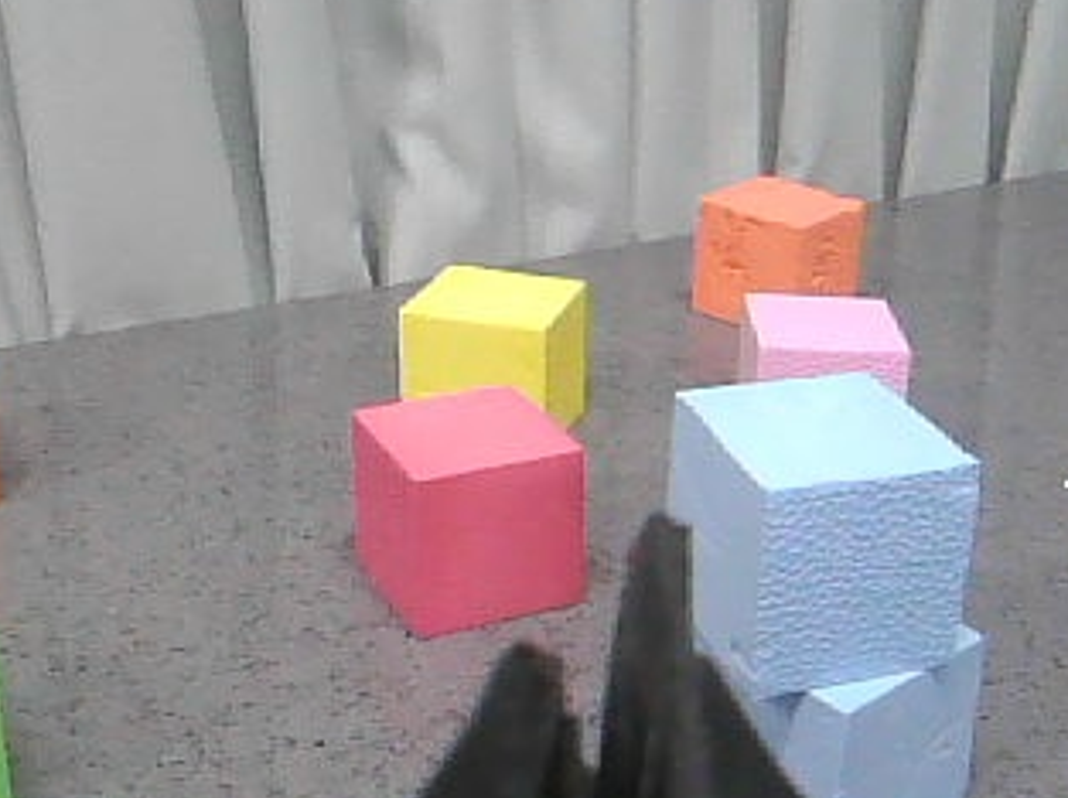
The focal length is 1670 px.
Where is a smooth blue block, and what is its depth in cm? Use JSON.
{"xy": [820, 499], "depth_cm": 40.7}
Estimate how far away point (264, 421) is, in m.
0.71
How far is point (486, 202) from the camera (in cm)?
89.5
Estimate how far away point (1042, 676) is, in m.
0.55
